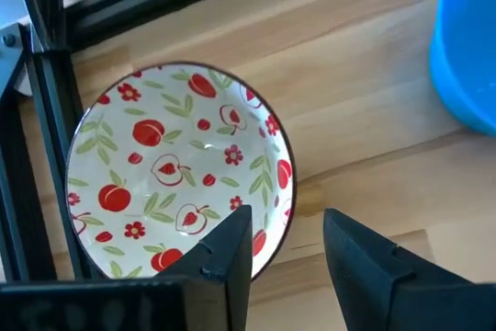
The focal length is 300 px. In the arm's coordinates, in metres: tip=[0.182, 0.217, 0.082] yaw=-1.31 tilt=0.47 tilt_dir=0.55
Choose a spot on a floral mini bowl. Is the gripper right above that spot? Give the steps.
Floral mini bowl: at (181, 153)
Where the gripper would land: (299, 210)
Error right in the image ≈ -0.074 m
Error up in the image ≈ 0.037 m
Image right, in the arm's axes = (cos(yaw), sin(yaw)) = (cos(-1.31), sin(-1.31)) = (0.258, -0.966)
Image up, in the arm's axes = (-sin(yaw), cos(yaw)) = (0.966, 0.258)
Move = error right * image right + error up * image up = -0.074 * (0.258, -0.966) + 0.037 * (0.966, 0.258) = (0.017, 0.081) m
Goal = tip + move = (0.182, 0.217) + (0.017, 0.081) = (0.199, 0.298) m
Distance to move = sqrt(0.017^2 + 0.081^2) = 0.083 m
Lined up (within 0.02 m)? 0.083 >= 0.02, so no
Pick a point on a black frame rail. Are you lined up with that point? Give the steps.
Black frame rail: at (36, 46)
Where the gripper would land: (299, 210)
Error right in the image ≈ -0.177 m
Error up in the image ≈ 0.112 m
Image right, in the arm's axes = (cos(yaw), sin(yaw)) = (cos(-1.31), sin(-1.31)) = (0.258, -0.966)
Image up, in the arm's axes = (-sin(yaw), cos(yaw)) = (0.966, 0.258)
Move = error right * image right + error up * image up = -0.177 * (0.258, -0.966) + 0.112 * (0.966, 0.258) = (0.063, 0.200) m
Goal = tip + move = (0.182, 0.217) + (0.063, 0.200) = (0.245, 0.417) m
Distance to move = sqrt(0.063^2 + 0.200^2) = 0.210 m
Lined up (within 0.02 m)? 0.210 >= 0.02, so no
